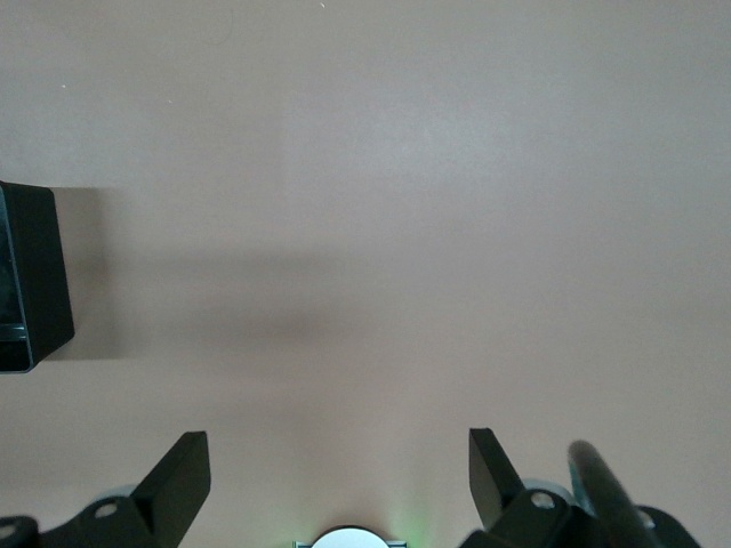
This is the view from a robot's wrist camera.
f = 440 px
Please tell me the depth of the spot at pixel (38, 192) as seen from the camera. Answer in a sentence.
From the viewpoint of this photo, the spot at pixel (38, 192) is 57.4 cm away.
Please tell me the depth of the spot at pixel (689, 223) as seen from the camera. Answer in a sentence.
From the viewpoint of this photo, the spot at pixel (689, 223) is 63.9 cm away.
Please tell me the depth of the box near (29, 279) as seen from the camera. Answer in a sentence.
From the viewpoint of this photo, the box near (29, 279) is 54.5 cm away.
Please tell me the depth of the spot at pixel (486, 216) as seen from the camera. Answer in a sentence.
From the viewpoint of this photo, the spot at pixel (486, 216) is 63.4 cm away.
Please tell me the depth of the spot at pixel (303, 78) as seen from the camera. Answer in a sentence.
From the viewpoint of this photo, the spot at pixel (303, 78) is 59.4 cm away.
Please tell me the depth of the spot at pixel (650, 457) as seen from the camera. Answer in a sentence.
From the viewpoint of this photo, the spot at pixel (650, 457) is 71.4 cm away.
